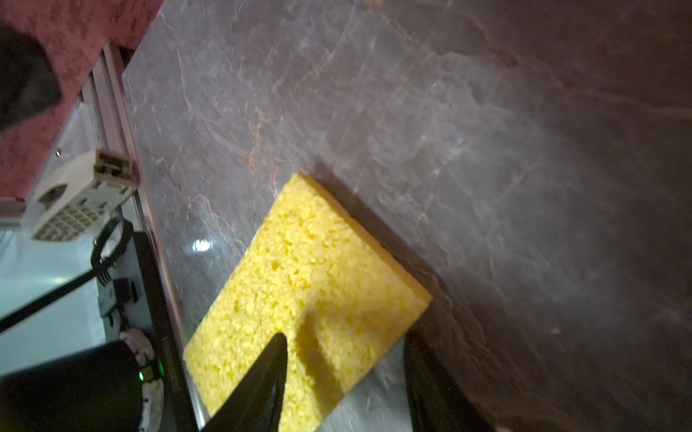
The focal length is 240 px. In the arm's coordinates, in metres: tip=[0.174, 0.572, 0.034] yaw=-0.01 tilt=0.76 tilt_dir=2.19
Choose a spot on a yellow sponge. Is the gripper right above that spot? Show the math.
Yellow sponge: at (318, 285)
Where the gripper would land: (338, 348)
Error right in the image: about -0.009 m
Error up in the image: about 0.022 m
Image right, in the arm's axes = (cos(yaw), sin(yaw)) = (cos(-0.01), sin(-0.01)) = (1.000, -0.010)
Image up, in the arm's axes = (-sin(yaw), cos(yaw)) = (0.010, 1.000)
Move = error right * image right + error up * image up = -0.009 * (1.000, -0.010) + 0.022 * (0.010, 1.000) = (-0.009, 0.022) m
Goal = tip + move = (0.174, 0.572) + (-0.009, 0.022) = (0.165, 0.594) m
Distance to move = sqrt((-0.009)^2 + 0.022^2) = 0.024 m
Lined up (within 0.02 m)? 0.024 >= 0.02, so no
